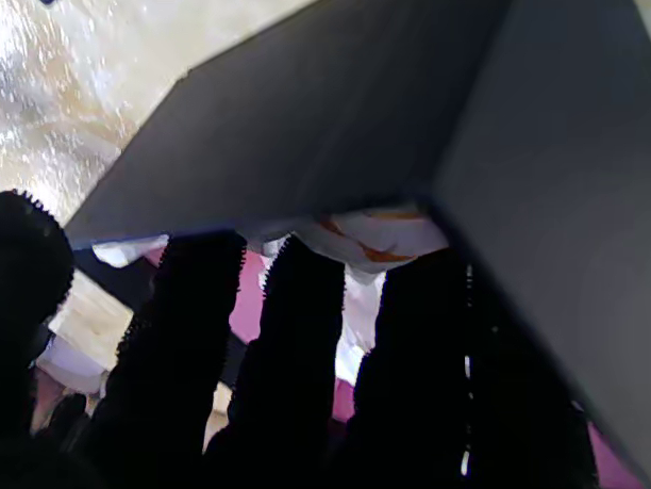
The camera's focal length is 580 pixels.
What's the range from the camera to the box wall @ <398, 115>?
around 3.5 inches
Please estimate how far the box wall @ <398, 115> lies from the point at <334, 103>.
around 0.8 inches
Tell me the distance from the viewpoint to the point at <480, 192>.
around 3.2 inches
